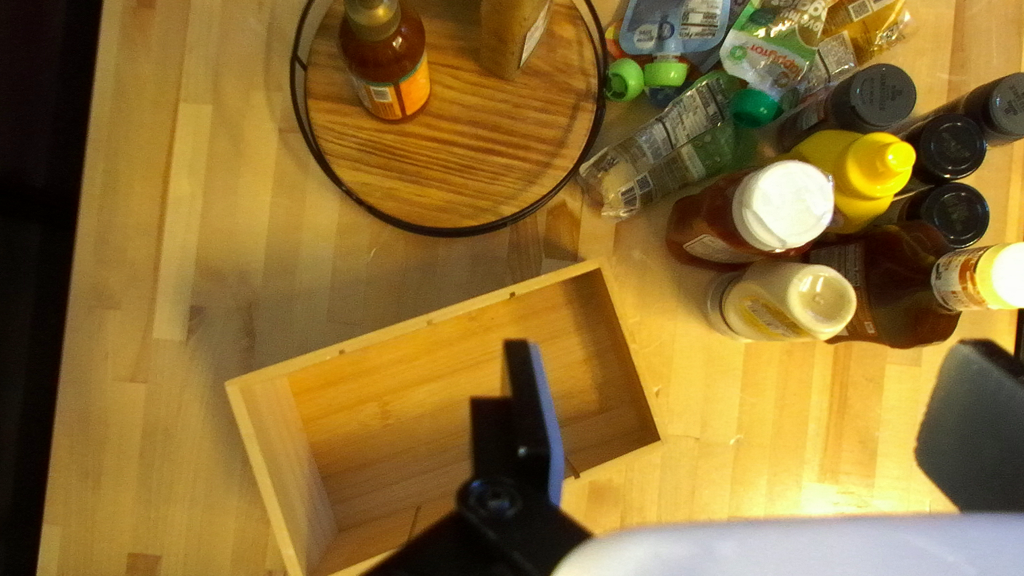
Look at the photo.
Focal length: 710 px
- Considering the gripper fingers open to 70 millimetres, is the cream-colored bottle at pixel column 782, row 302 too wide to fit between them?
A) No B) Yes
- A
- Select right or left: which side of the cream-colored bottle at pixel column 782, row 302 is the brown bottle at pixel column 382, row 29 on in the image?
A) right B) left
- B
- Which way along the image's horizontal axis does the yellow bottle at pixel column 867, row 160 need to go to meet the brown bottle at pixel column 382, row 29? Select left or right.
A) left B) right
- A
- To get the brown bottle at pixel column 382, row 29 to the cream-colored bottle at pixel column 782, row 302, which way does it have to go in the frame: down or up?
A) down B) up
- A
